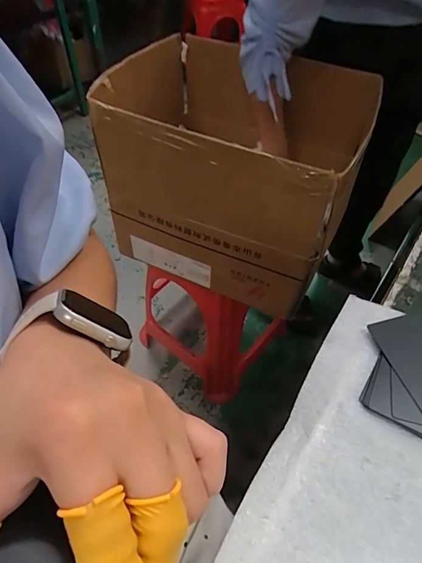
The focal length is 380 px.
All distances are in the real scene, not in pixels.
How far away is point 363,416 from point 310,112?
2.440 ft

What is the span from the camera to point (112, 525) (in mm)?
117

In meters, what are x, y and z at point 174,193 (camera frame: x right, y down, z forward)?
(-0.059, -0.142, 0.611)

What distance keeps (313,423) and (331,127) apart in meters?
0.762

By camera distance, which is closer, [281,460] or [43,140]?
[43,140]

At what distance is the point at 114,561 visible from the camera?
0.114 metres

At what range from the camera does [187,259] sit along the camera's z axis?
735 millimetres

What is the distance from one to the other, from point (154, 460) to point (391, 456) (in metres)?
0.206

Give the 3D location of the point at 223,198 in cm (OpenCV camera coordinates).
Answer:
(1.9, -12.8, 58.7)

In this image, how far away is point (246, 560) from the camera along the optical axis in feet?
0.766

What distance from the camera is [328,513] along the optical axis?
0.252 metres

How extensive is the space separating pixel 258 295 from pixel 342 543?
0.504 metres

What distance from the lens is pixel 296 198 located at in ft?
1.738

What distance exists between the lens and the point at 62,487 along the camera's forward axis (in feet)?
0.391

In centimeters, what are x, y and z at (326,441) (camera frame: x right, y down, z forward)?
(8.5, 11.9, 28.3)

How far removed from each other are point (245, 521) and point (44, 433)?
18.2 cm

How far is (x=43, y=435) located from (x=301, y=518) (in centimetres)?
20.1

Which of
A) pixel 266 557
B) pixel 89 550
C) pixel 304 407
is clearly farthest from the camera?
pixel 304 407

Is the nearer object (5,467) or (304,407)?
(5,467)

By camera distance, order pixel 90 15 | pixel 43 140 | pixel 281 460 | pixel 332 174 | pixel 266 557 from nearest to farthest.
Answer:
1. pixel 43 140
2. pixel 266 557
3. pixel 281 460
4. pixel 332 174
5. pixel 90 15

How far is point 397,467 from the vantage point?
0.870 ft

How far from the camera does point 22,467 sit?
0.127 m
